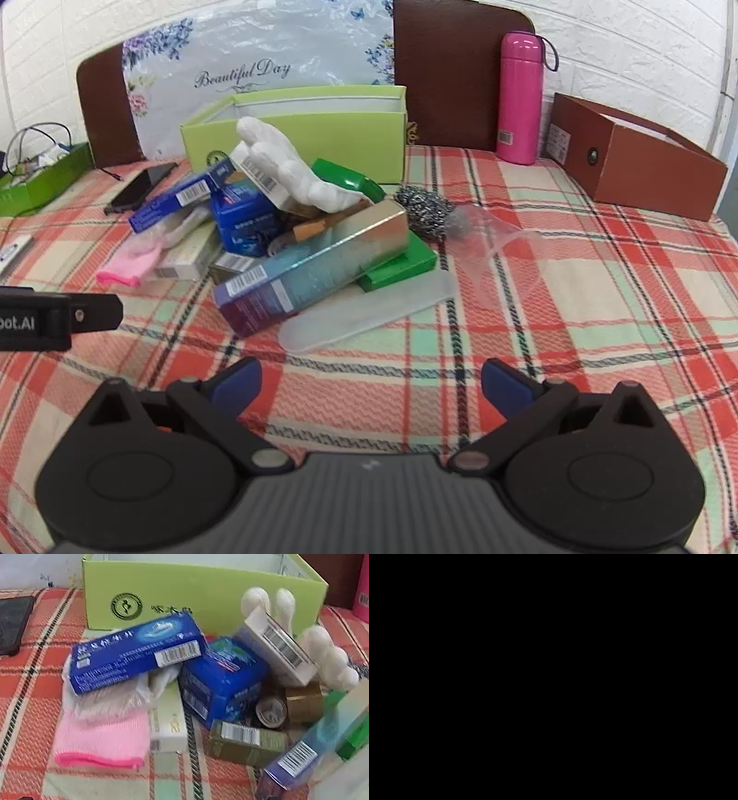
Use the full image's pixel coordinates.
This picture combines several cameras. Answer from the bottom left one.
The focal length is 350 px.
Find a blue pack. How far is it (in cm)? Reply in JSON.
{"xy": [221, 679], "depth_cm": 25.9}
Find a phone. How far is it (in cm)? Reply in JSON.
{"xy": [0, 628], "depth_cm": 38.8}
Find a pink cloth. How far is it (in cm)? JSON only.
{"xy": [102, 739], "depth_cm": 25.3}
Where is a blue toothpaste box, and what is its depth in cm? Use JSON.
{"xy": [137, 652], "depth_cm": 26.3}
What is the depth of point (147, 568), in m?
0.345
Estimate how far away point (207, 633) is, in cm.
38.1
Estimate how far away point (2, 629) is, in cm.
38.6
